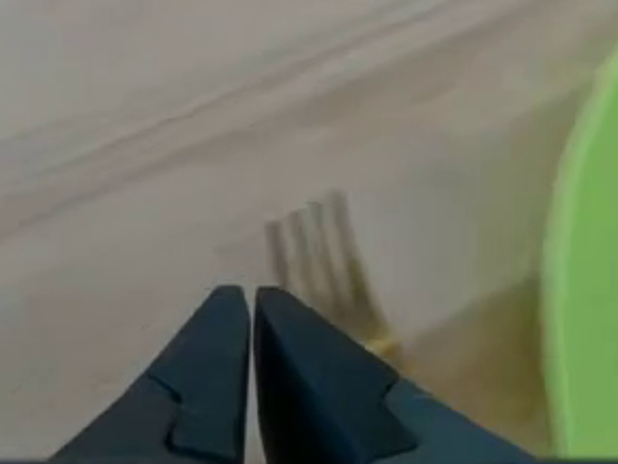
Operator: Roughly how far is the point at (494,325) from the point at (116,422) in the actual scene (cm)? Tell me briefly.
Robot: Best guess: 15.0cm.
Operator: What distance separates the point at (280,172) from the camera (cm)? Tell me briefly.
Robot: About 17.9cm.
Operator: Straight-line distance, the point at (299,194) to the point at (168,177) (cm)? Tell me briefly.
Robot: I get 3.4cm.
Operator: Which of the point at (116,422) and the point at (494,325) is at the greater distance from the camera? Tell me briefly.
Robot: The point at (494,325) is the farther one.
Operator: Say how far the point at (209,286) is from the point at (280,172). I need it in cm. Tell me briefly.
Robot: It's about 3.4cm.
